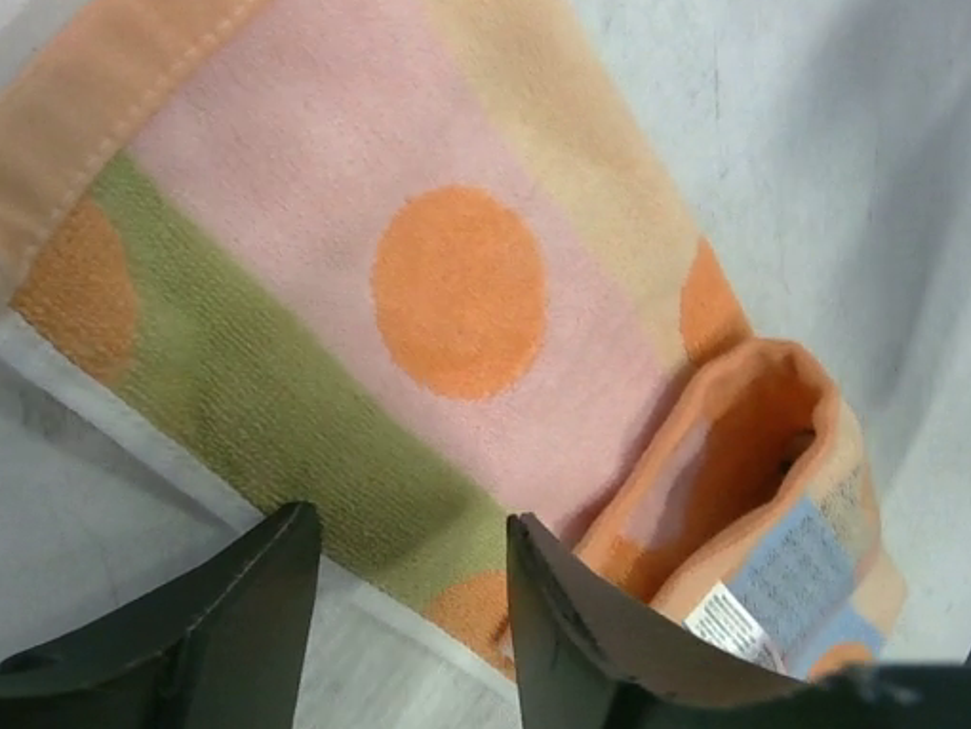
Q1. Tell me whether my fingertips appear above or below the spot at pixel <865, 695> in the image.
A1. Above.

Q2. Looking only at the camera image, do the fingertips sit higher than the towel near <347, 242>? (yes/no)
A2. No.

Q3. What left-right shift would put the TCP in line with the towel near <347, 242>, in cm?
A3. 1.3 centimeters to the left.

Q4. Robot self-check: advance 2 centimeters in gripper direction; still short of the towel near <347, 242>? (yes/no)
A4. Yes.

